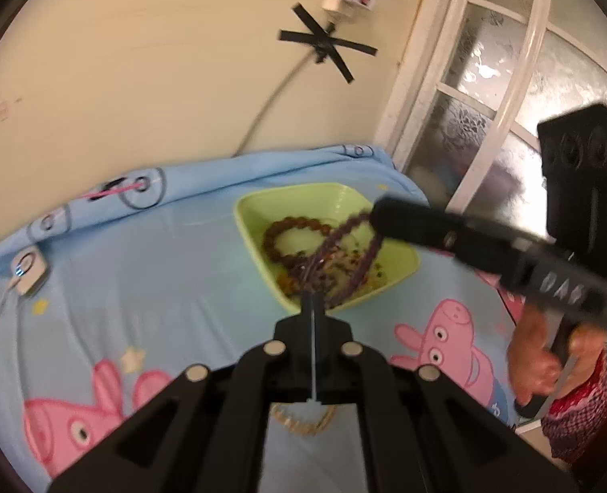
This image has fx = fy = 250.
3D dist the green bowl located at (250, 212) to the blue cartoon-print sheet located at (146, 289): 5.9 in.
the spot at (335, 175) behind the green bowl located at (250, 212) (depth): 6.6 in.
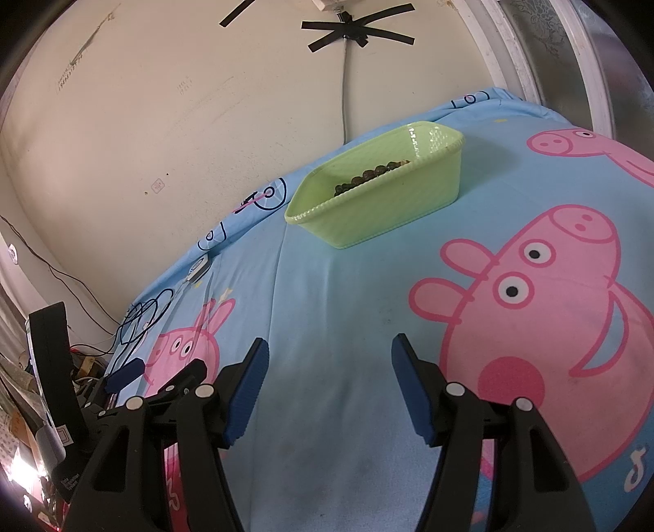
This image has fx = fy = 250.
3D dist the light green plastic tub located at (380, 205) to the spot at (247, 334): 6.4 in.
the spot at (210, 246) behind the spot at (247, 334) (depth): 10.2 in.
